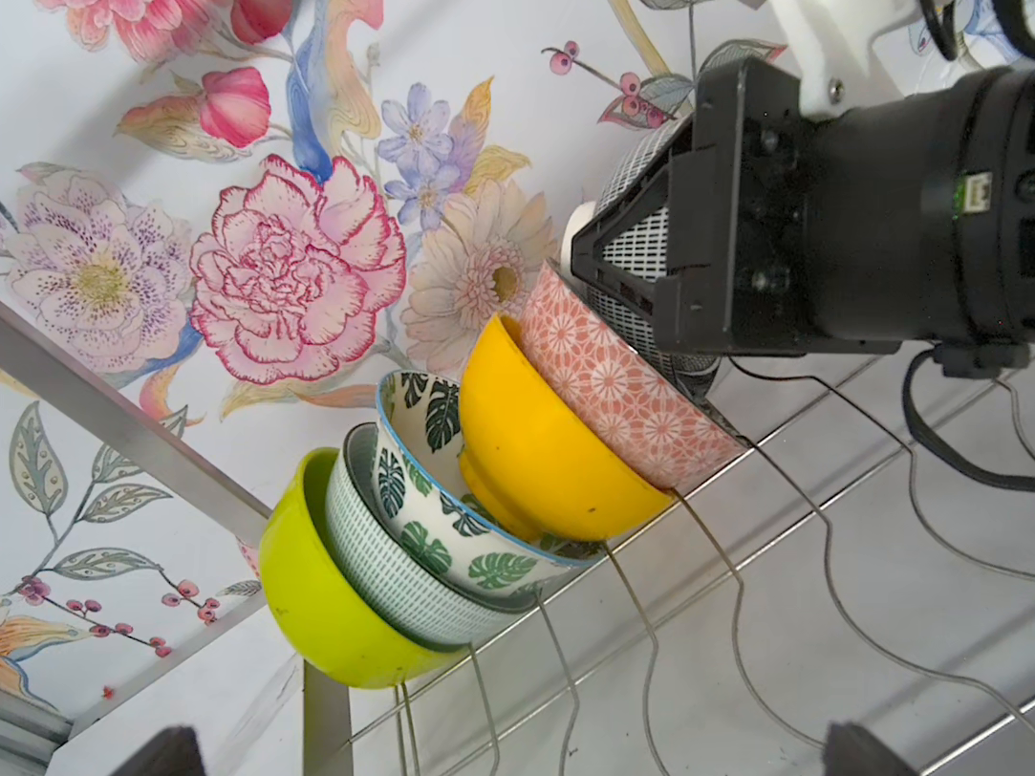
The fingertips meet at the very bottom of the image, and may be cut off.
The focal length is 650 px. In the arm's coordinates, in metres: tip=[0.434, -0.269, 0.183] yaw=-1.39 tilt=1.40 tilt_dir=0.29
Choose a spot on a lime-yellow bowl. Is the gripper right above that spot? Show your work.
Lime-yellow bowl: pixel (334, 625)
Going straight down, the gripper lands: below the image
Gap right in the image ≈ -0.125 m
Gap up in the image ≈ 0.107 m
Image right, in the arm's axes = (cos(yaw), sin(yaw)) = (cos(-1.39), sin(-1.39)) = (0.180, -0.984)
Image up, in the arm's axes = (-sin(yaw), cos(yaw)) = (0.984, 0.180)
Move = gap right × image right + gap up × image up = -0.125 × (0.180, -0.984) + 0.107 × (0.984, 0.180) = (0.083, 0.142) m
New position = tip + move = (0.434, -0.269) + (0.083, 0.142) = (0.517, -0.127) m
Length of the move = √(0.083² + 0.142²) = 0.164 m
Lined up (within 0.02 m)? 0.164 ≥ 0.02, so no
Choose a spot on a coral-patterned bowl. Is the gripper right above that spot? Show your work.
Coral-patterned bowl: pixel (627, 402)
Going straight down, the gripper lands: below the image
Gap right in the image ≈ 0.012 m
Gap up in the image ≈ 0.141 m
Image right, in the arm's axes = (cos(yaw), sin(yaw)) = (cos(-1.39), sin(-1.39)) = (0.180, -0.984)
Image up, in the arm's axes = (-sin(yaw), cos(yaw)) = (0.984, 0.180)
Move = gap right × image right + gap up × image up = 0.012 × (0.180, -0.984) + 0.141 × (0.984, 0.180) = (0.141, 0.014) m
New position = tip + move = (0.434, -0.269) + (0.141, 0.014) = (0.575, -0.255) m
Length of the move = √(0.141² + 0.014²) = 0.142 m
Lined up (within 0.02 m)? 0.142 ≥ 0.02, so no
